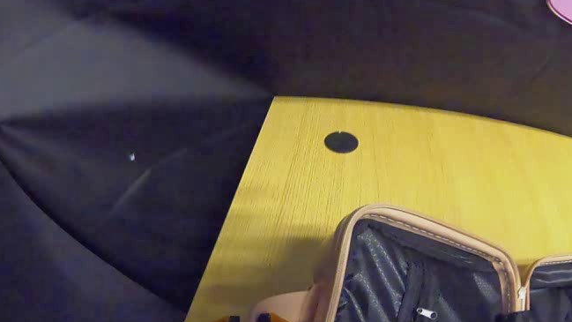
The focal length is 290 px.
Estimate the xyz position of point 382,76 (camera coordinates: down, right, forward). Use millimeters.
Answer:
(-169, 170, 455)

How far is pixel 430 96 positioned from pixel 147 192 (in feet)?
1.814

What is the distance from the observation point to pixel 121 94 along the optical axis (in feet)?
1.292

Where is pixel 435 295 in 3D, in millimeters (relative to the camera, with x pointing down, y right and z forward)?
(122, 133, 190)

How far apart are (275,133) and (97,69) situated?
33.2 cm

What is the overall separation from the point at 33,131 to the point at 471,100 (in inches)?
29.93

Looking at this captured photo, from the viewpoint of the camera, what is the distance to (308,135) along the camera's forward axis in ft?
1.601

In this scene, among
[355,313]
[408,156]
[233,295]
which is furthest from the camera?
[408,156]

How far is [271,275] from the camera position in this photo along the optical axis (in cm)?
31.3

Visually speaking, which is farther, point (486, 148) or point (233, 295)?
point (486, 148)

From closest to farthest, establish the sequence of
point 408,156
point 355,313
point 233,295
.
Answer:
1. point 355,313
2. point 233,295
3. point 408,156

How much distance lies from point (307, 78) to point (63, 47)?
424mm

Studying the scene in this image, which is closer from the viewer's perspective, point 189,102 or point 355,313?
point 355,313

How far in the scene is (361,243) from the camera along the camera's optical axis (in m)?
0.190

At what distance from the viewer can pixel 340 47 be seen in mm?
415

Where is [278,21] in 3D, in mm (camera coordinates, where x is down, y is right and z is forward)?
(-243, -5, 384)

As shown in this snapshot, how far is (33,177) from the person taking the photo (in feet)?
1.029

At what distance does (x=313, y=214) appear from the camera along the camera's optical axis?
0.371 metres

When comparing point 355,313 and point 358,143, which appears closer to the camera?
point 355,313

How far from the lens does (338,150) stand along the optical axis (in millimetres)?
455

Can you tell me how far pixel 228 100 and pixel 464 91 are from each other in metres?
0.445

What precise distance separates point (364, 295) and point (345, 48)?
1.302 ft

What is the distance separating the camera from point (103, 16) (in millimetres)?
329
